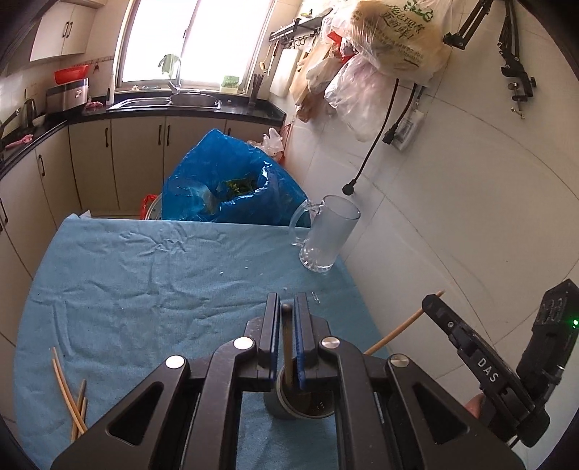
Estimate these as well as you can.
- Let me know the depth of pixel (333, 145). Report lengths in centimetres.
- It's roughly 74.7 cm from the lens.
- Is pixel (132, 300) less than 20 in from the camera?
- yes
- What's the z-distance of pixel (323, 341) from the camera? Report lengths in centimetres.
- 7.9 cm from the camera.
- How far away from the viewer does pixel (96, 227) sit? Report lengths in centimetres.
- Estimated at 35.9 cm.
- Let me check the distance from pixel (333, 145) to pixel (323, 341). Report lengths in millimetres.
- 791 mm
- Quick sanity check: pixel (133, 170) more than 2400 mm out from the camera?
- no
